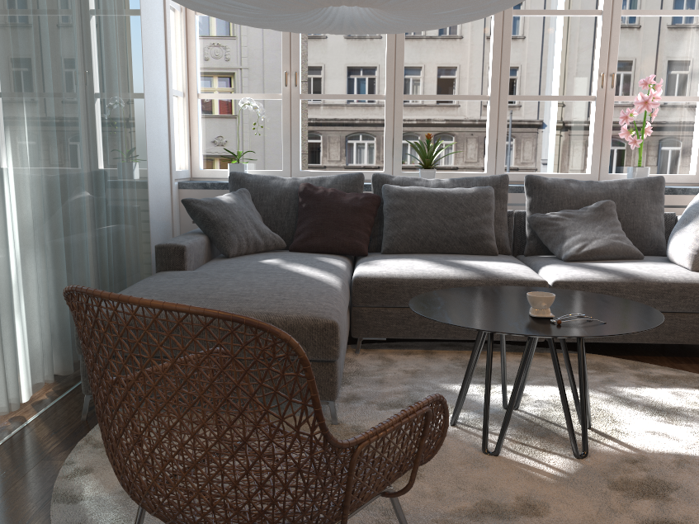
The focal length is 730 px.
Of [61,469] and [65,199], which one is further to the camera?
[65,199]

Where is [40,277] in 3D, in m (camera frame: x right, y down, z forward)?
(-1.18, 0.06, 2.77)

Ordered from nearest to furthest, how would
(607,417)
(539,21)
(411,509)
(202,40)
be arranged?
(411,509)
(607,417)
(539,21)
(202,40)

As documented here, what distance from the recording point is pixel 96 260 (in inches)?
131

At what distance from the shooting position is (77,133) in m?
3.14

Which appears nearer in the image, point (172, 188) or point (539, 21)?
point (172, 188)

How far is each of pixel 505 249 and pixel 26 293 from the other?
2.66 m

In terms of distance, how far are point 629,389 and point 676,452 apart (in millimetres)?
686

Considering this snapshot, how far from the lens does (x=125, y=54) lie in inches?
147

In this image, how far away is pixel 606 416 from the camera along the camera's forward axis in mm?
2772

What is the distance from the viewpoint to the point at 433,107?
5827 cm

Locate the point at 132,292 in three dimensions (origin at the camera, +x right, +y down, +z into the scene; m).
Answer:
(-0.87, 0.12, 2.92)

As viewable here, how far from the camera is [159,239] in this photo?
432 cm

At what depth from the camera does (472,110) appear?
57.3 metres

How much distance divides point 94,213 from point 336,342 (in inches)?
55.8

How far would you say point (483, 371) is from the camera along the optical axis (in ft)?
11.0

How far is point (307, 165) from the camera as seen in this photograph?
60.7 m

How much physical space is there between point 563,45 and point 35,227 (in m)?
54.2

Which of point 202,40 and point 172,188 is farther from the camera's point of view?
point 202,40

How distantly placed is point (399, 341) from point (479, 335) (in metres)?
1.44

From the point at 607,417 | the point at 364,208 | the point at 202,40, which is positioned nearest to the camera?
the point at 607,417

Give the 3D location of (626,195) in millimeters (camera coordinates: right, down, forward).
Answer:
(1618, -382, 4311)

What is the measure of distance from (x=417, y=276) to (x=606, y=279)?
907 millimetres
